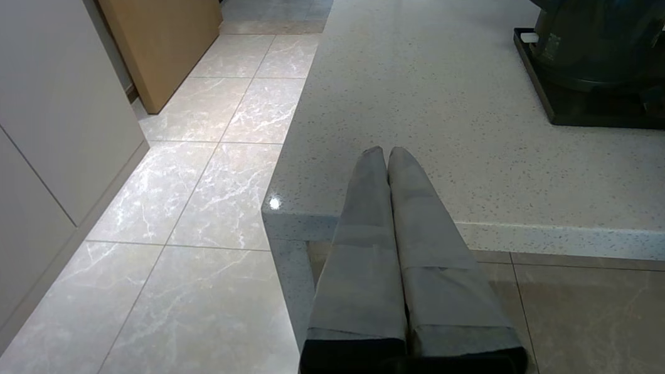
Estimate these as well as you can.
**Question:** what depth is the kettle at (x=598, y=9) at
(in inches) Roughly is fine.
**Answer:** 17 inches

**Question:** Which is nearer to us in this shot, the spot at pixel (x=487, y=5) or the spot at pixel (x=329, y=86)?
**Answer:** the spot at pixel (x=329, y=86)

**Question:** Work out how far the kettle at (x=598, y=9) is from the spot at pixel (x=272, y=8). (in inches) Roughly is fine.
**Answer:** 120 inches

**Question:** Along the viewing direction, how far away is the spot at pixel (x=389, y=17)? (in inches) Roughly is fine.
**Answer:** 28 inches

